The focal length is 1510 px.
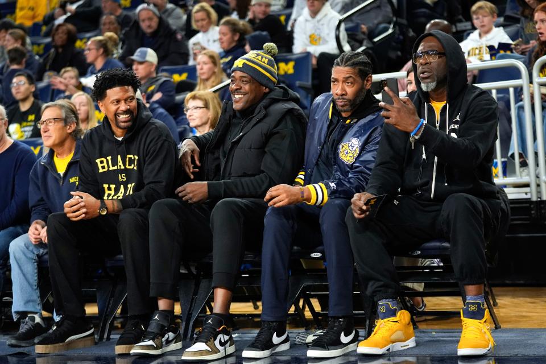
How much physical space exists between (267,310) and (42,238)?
85.8 inches

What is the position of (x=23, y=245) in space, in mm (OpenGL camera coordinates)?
(-1430, -363, -8625)

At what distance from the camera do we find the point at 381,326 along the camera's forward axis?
6.46 meters

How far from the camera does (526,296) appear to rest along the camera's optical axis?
32.0 feet

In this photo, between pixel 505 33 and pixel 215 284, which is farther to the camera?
pixel 505 33

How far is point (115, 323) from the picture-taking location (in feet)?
31.8

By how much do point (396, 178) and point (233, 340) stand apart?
1083mm

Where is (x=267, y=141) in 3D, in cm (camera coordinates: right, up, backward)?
(-3, 21, -780)

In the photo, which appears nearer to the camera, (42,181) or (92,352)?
(92,352)

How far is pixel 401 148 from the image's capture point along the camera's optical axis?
6965 millimetres

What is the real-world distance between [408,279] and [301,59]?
699 cm

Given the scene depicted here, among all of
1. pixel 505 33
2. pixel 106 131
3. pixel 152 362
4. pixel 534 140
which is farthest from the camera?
pixel 505 33

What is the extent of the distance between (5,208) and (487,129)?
3.94 m

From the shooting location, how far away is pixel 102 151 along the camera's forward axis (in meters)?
8.27

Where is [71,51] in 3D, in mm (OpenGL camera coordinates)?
(-2477, 1604, -18531)

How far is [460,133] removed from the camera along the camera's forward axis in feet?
21.9

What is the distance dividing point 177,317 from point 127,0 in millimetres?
15220

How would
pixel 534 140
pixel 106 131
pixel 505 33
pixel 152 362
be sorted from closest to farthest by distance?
pixel 152 362 < pixel 106 131 < pixel 534 140 < pixel 505 33

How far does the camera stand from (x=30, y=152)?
9930mm

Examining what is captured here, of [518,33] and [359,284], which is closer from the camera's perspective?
[359,284]

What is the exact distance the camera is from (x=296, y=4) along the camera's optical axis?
55.8ft

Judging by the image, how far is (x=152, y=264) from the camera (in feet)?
23.8

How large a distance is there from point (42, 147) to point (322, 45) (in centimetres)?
382
